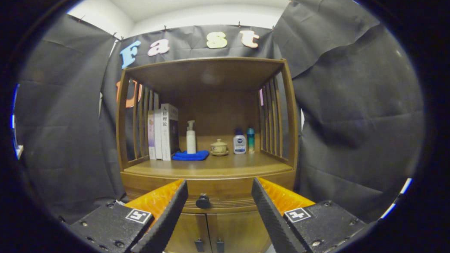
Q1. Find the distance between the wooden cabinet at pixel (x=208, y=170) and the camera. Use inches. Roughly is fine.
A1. 16 inches

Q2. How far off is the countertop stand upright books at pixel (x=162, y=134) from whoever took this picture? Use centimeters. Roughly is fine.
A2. 54 centimeters

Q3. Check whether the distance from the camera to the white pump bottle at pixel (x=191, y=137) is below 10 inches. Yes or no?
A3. No

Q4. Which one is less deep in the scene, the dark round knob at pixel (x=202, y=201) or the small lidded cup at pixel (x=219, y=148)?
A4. The dark round knob

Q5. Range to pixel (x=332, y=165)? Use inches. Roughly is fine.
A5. 24 inches

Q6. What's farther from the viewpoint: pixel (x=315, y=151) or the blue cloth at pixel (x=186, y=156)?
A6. Pixel (x=315, y=151)

